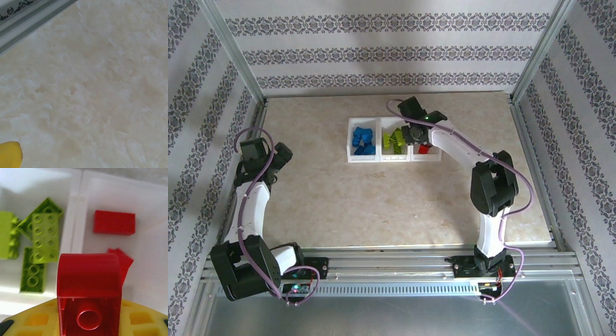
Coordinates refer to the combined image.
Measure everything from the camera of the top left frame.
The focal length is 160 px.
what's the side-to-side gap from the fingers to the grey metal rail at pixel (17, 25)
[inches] left 5.2 inches
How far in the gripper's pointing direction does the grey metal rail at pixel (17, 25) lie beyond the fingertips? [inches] roughly 7.9 inches
